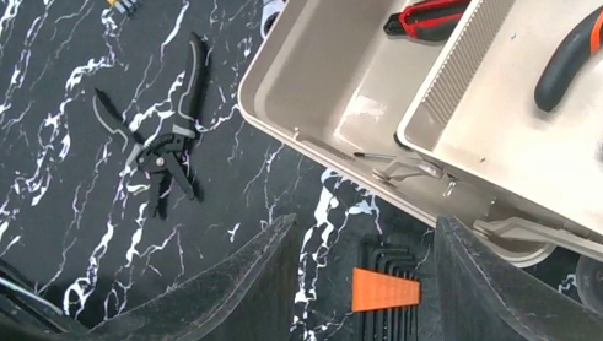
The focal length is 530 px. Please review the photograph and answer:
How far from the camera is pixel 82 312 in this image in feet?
1.675

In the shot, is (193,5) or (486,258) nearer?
(486,258)

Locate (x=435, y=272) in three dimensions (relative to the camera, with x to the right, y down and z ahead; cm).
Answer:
(9.6, 7.3, 37.4)

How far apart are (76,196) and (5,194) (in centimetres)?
9.9

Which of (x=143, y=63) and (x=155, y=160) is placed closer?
(x=155, y=160)

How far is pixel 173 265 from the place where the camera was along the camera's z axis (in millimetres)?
477

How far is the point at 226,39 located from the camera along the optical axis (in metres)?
0.509

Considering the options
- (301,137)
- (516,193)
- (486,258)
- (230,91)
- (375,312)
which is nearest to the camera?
(486,258)

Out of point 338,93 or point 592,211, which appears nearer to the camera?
point 592,211

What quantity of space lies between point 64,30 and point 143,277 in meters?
0.301

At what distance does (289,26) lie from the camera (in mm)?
355

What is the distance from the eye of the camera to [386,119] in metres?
0.414

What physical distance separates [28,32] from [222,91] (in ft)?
0.941

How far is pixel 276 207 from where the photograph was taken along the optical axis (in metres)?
0.445

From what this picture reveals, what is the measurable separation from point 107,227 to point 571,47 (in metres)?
0.434

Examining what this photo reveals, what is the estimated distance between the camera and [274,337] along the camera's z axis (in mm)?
120

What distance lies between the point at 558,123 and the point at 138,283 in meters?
0.383

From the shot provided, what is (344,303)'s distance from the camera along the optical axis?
0.400 meters

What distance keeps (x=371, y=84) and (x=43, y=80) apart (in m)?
0.380

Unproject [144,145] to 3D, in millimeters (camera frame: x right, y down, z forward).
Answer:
(-145, -24, 523)

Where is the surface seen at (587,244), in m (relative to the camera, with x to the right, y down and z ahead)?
(0.111, 0.029, 0.194)

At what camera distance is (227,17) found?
51.5cm

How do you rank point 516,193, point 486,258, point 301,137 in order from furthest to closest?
point 301,137, point 516,193, point 486,258
